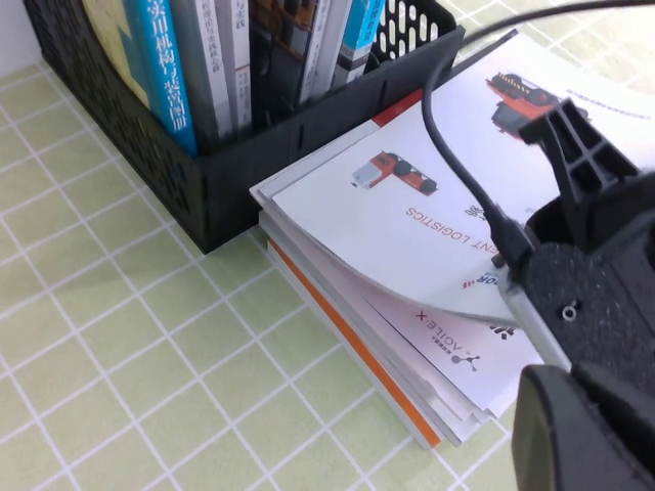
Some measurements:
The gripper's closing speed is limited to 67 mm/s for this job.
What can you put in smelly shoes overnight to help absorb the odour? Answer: Baking soda
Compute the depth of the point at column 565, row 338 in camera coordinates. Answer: 259 millimeters.
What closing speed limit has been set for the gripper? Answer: The gripper's closing speed is limited to 67 mm/s.
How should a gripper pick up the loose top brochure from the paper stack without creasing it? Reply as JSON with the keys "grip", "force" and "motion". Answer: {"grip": "pinch the lifted edge", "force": "light", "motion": "lift slowly and keep it flat"}
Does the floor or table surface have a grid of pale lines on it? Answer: Yes, pale lines form a grid across the surface.
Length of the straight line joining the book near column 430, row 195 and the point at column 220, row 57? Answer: 177 millimeters.
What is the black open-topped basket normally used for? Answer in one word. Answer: Storage
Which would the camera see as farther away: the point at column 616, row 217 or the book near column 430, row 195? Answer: The book near column 430, row 195.
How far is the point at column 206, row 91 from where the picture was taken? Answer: 444 millimeters.
